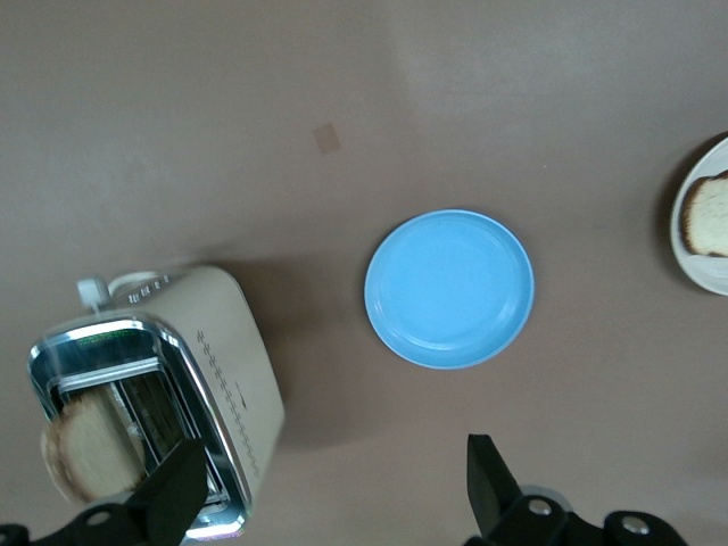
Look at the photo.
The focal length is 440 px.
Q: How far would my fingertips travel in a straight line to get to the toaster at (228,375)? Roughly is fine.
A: 30 cm.
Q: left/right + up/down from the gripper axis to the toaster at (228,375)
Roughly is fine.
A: Left by 13 cm; down by 6 cm.
